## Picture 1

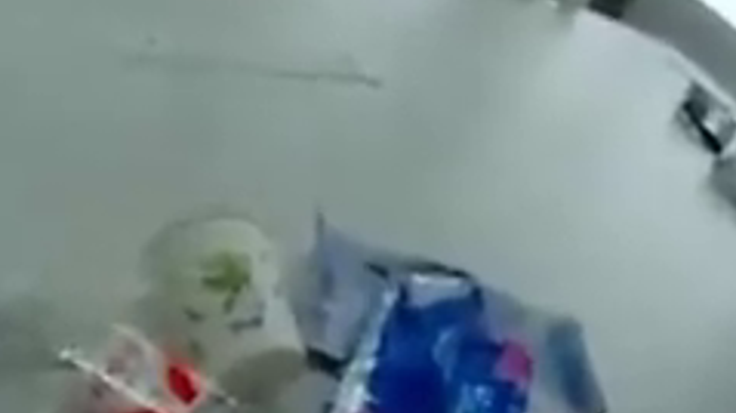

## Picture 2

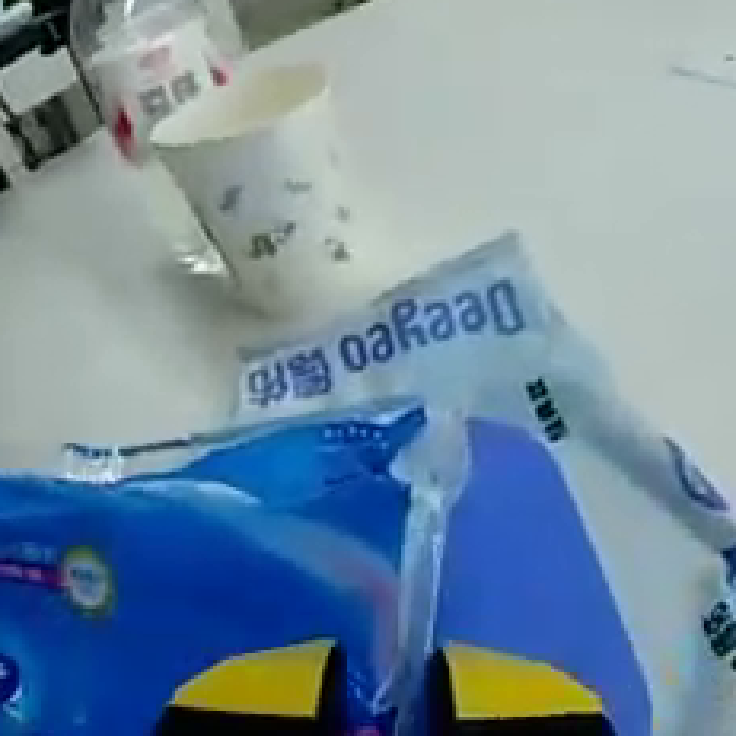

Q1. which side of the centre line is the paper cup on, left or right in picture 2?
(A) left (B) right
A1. A

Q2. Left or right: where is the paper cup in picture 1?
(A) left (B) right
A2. A

